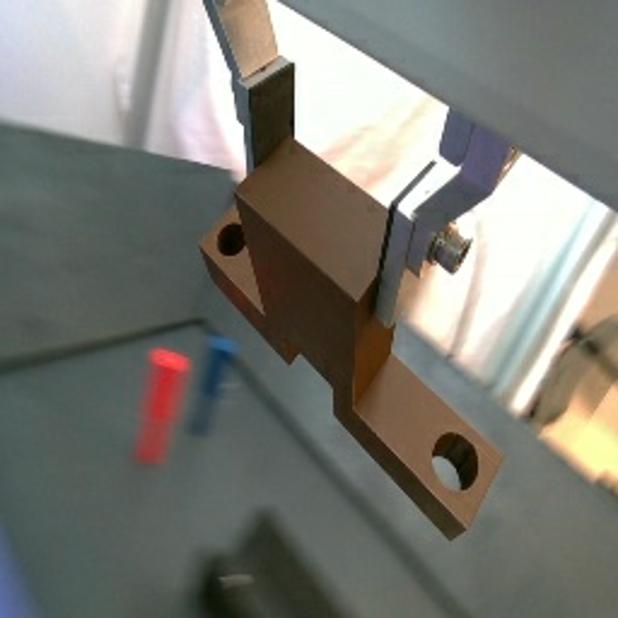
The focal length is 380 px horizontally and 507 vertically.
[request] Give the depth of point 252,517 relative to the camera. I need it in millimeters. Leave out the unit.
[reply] 410
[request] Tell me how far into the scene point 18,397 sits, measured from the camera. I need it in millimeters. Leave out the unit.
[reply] 391
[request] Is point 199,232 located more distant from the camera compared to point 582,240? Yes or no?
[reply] Yes.
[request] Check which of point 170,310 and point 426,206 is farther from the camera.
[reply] point 170,310
